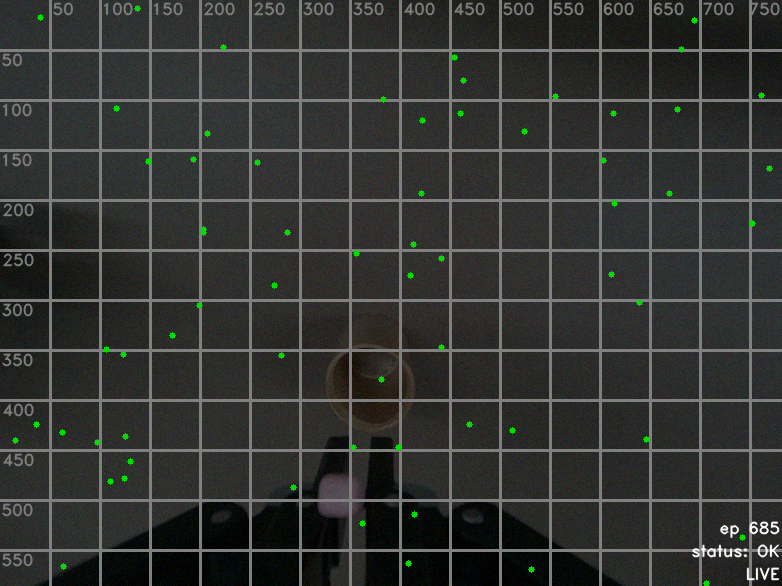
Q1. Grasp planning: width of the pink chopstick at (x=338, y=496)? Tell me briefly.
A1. Roughly 1.2 cm.

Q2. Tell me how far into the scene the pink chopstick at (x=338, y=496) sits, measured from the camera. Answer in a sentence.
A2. Its depth is about 12.0 cm.

